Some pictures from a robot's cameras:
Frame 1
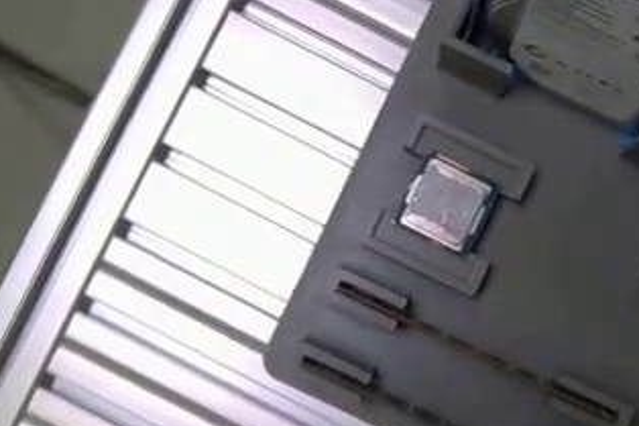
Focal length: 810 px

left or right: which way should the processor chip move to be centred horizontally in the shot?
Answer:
left
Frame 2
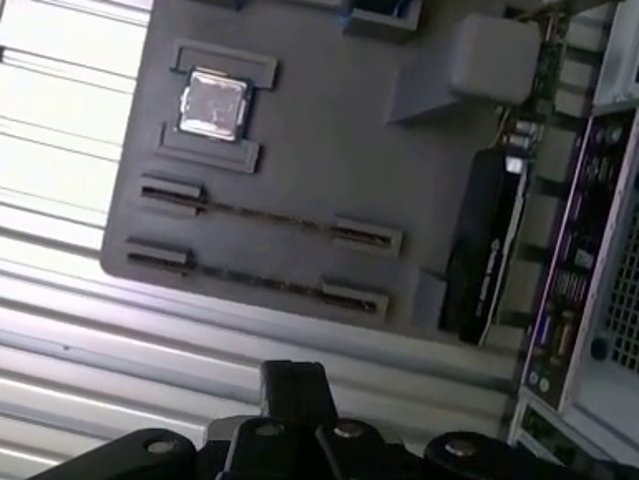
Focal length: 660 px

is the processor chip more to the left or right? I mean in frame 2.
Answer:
left
